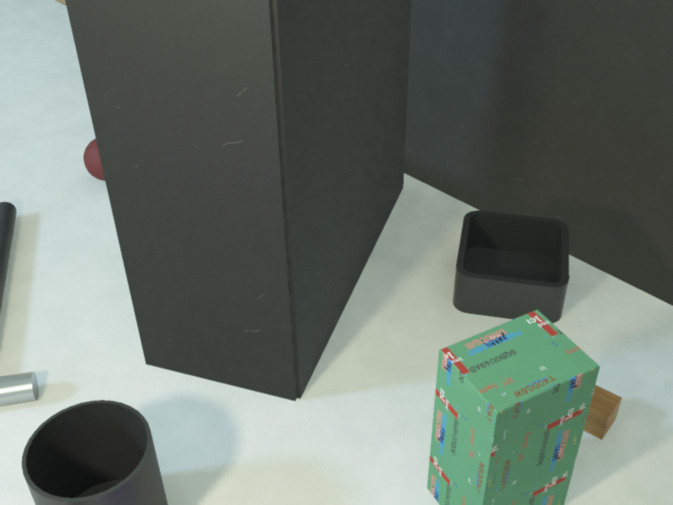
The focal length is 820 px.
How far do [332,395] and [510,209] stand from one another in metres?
0.557

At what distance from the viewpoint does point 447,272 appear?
89.4 cm

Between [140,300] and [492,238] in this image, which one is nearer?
[140,300]

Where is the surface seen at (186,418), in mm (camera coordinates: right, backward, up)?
(-135, -736, -149)

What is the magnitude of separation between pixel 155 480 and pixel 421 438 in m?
0.235

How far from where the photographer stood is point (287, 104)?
57.7 centimetres

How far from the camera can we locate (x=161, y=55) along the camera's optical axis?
572 mm

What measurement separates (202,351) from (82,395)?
120 mm

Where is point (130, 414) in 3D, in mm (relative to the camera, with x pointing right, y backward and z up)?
(-155, -619, -122)

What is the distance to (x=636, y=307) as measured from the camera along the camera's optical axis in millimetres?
844

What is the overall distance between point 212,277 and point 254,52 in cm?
21.5

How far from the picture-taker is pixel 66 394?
2.496ft

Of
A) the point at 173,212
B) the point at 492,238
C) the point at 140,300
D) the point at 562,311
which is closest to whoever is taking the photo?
the point at 173,212

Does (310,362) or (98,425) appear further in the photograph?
(310,362)

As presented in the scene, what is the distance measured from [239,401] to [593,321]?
36.3cm

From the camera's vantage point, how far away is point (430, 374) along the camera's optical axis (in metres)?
0.774

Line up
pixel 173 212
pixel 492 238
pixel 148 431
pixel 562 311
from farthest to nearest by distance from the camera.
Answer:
1. pixel 492 238
2. pixel 562 311
3. pixel 173 212
4. pixel 148 431

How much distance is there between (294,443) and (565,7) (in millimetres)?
625

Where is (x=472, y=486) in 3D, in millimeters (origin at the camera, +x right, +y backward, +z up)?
(99, -595, -170)

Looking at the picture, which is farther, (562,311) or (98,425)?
(562,311)

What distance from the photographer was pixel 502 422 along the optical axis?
1.768 feet

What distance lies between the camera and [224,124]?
1.934 feet

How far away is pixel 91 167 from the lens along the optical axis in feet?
3.334
